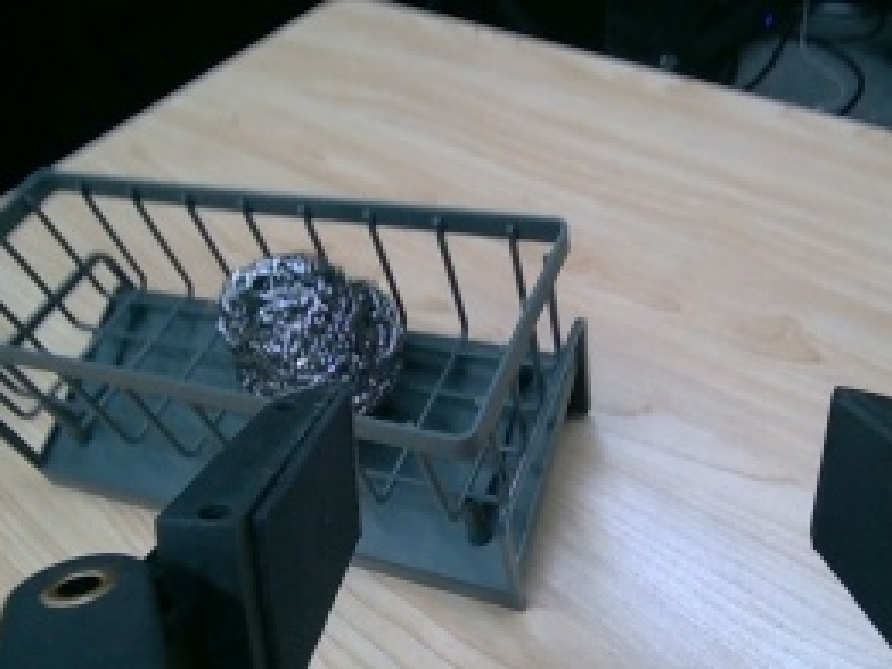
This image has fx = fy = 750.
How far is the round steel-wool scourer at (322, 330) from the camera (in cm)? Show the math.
True size ≈ 5.9 cm
Opposite edges: (221, 314), (400, 343)
Size in pixels = √((400 − 221)² + (343 − 314)²) = 181 px
Depth = focal length × true size ÷ size in pixels = 750 × 5.9 ÷ 181 = 24.4 cm
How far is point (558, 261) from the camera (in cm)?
23.3
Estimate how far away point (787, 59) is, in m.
1.64
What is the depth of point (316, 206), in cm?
26.7
